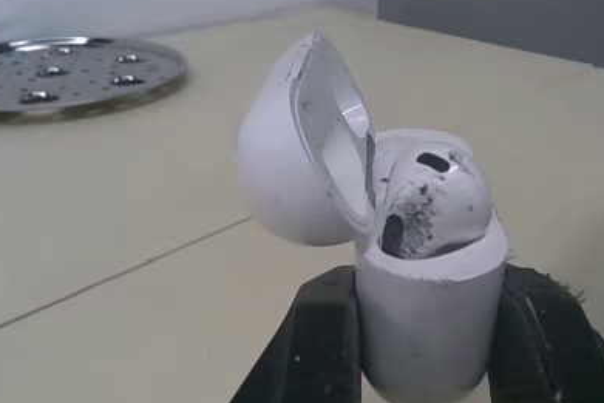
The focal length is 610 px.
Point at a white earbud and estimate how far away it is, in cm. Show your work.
Location: (437, 212)
Edge pixels: (383, 200), (492, 200)
Span in the image = 492 - 383 = 109 px
Actual span ≈ 1.4 cm
Distance = focal length · actual span / span in the image = 610 · 1.4 / 109 = 7.8 cm
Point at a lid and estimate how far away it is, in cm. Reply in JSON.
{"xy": [331, 119], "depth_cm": 8.2}
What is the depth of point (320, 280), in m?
0.09
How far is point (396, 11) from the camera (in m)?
0.82
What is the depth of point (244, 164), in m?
0.07
